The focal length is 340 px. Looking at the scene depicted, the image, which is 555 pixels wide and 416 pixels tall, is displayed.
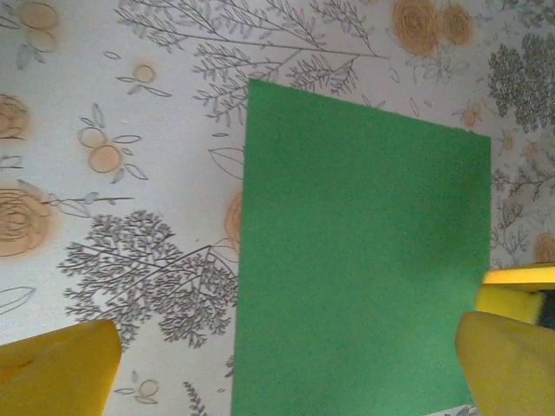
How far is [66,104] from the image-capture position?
138 mm

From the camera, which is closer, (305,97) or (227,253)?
(227,253)

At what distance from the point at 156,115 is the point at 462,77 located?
0.217 meters

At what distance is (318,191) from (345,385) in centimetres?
11.2

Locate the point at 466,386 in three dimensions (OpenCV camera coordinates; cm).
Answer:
(13.2, 12.6, 23.7)

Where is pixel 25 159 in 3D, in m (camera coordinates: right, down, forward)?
(-0.101, -0.020, 0.132)

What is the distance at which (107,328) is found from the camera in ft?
0.295

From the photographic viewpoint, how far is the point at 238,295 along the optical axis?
0.167 m

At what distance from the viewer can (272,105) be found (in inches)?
7.02

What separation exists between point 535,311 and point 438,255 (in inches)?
2.84

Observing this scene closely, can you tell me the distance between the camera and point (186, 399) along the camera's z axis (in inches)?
6.11

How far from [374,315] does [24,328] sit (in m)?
0.173

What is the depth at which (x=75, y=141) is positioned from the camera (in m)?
0.139

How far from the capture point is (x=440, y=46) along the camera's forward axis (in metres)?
0.235

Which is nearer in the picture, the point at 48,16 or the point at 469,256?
the point at 48,16

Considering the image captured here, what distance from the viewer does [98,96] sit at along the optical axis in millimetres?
143

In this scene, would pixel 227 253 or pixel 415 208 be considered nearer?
pixel 227 253
